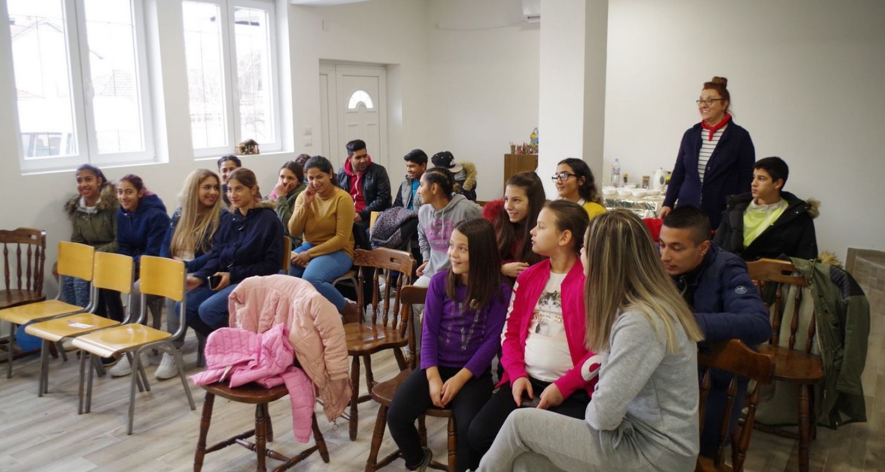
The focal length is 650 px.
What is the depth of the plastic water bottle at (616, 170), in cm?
666.4
